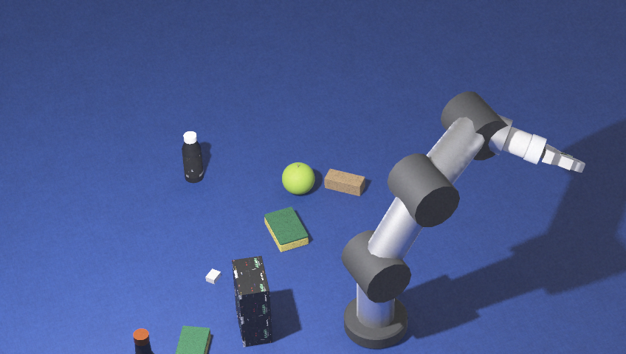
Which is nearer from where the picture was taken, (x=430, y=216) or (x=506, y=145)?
(x=430, y=216)

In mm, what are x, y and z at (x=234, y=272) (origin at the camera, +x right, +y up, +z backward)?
(-162, -197, -3115)

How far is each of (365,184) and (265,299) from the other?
542 millimetres

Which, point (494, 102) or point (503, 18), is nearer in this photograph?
point (494, 102)

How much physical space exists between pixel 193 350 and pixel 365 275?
40.0cm

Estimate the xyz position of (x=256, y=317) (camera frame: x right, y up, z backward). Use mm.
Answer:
(-116, -290, -3120)

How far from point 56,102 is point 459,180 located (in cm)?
103.4

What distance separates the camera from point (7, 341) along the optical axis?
10.508 feet

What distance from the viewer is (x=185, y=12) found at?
13.317 feet

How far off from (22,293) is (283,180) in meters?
0.644

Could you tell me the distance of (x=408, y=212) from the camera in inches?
117.80

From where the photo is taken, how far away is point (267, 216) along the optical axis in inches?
134.88

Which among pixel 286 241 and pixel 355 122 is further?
pixel 355 122

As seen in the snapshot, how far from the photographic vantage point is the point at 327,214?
3467mm

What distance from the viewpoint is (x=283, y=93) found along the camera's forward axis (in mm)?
3795

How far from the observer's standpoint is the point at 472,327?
320.1 cm

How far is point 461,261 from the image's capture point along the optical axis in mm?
3345
